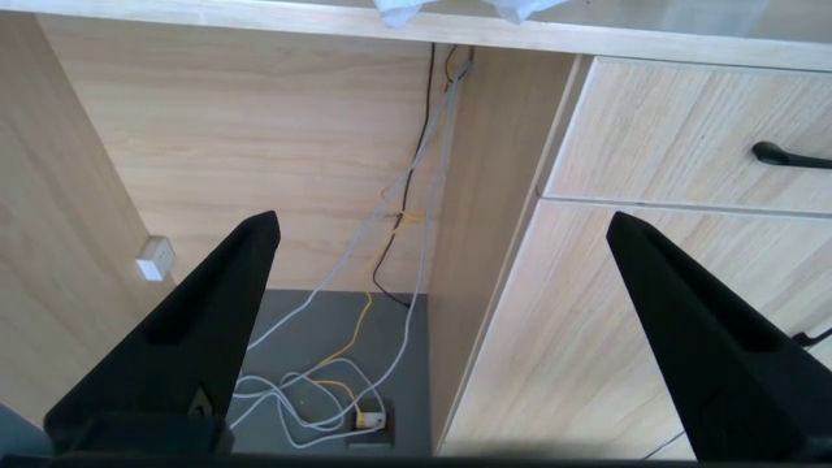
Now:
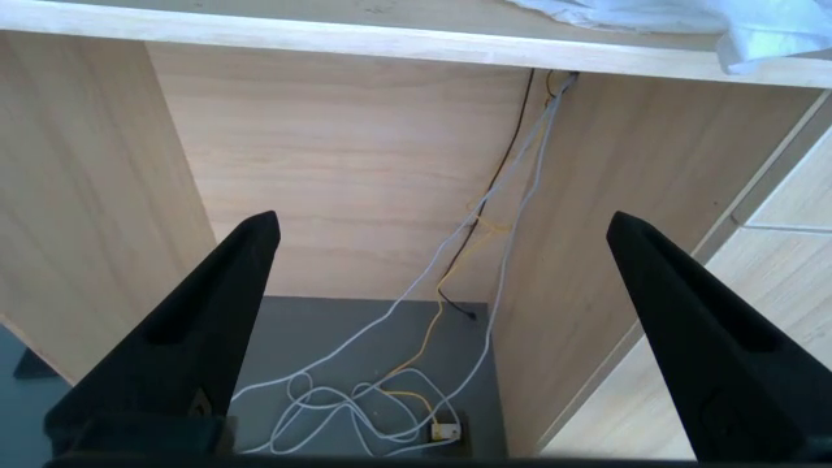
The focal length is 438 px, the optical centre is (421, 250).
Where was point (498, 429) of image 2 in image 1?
[424, 419]
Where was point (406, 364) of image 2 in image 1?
[337, 354]
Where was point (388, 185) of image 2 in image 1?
[308, 173]
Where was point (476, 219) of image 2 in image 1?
[402, 208]
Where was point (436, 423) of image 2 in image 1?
[359, 411]
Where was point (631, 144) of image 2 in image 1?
[495, 125]
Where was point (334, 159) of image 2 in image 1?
[251, 147]
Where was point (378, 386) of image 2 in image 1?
[308, 375]
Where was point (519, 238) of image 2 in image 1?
[441, 227]
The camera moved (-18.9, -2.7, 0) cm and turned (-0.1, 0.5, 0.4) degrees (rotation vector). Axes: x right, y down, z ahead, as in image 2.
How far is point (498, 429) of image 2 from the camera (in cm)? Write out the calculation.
In image 1: (424, 419)
Lens distortion: small
Without the rotation = (424, 419) rotated by (0.1, -0.5, -0.4) degrees = (421, 418)
Shift in x = 421 - 498 = -77 px
Pixels from centre = 421 - 421 = 0 px
Depth = (focal length × move right - pixels from centre × move ahead) / shift = (438 × (-18.9) - 0 × 0) / (-77) = (-8278.2 - 0) / (-77) = -8278.2 / (-77) = 107.5 cm
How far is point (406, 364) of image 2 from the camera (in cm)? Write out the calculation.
In image 1: (337, 354)
Lens distortion: small
Without the rotation = (337, 354) rotated by (0.1, -0.5, -0.4) degrees = (334, 354)
Shift in x = 334 - 406 = -72 px
Pixels from centre = 334 - 421 = -87 px
Depth = (focal length × move right - pixels from centre × move ahead) / shift = (438 × (-18.9) - (-87) × 0) / (-72) = (-8278.2 - 0) / (-72) = -8278.2 / (-72) = 115.0 cm
